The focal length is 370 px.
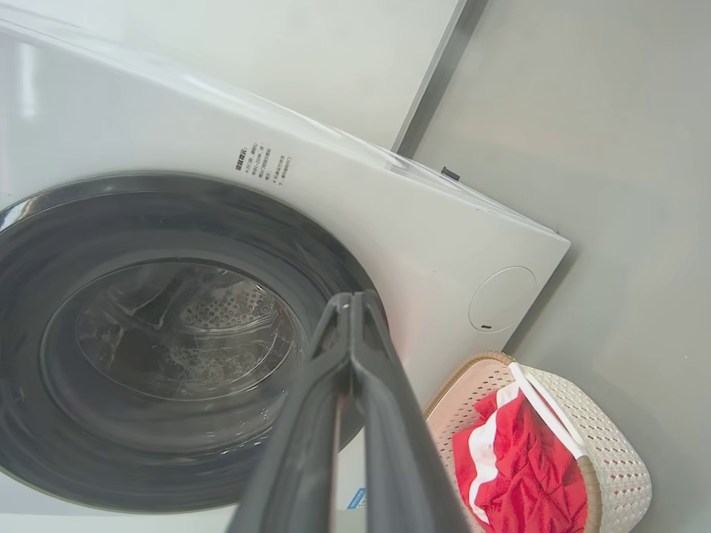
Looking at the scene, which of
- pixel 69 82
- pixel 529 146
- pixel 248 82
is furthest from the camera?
pixel 248 82

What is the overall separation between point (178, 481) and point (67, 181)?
41.6cm

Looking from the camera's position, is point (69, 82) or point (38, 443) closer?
point (69, 82)

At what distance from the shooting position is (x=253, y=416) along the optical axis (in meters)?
0.503

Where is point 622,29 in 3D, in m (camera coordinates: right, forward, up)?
(0.407, 0.556, 0.362)

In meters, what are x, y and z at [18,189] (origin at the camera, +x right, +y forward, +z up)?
(-0.293, 0.324, 0.067)

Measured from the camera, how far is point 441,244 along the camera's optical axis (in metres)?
0.450

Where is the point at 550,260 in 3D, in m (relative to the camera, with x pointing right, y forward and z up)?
(0.274, 0.505, 0.008)

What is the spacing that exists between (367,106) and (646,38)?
0.589m

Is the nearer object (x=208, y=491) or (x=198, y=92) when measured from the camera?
(x=198, y=92)

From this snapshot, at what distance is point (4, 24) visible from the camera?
29.0 cm

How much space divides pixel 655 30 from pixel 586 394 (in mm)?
513

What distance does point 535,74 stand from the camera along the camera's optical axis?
2.343 ft

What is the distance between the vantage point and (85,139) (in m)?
0.324

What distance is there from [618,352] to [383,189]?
34.9cm

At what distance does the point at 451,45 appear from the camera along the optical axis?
0.970 m

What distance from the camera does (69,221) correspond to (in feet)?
1.082

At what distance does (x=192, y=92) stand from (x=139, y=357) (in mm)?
320

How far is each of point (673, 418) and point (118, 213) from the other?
0.587 meters

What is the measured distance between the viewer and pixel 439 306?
483 millimetres

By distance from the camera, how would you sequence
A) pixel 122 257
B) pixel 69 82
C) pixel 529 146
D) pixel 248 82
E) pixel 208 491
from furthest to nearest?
pixel 248 82 → pixel 529 146 → pixel 208 491 → pixel 122 257 → pixel 69 82

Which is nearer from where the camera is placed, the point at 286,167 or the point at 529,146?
the point at 286,167

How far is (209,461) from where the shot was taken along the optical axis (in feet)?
1.662
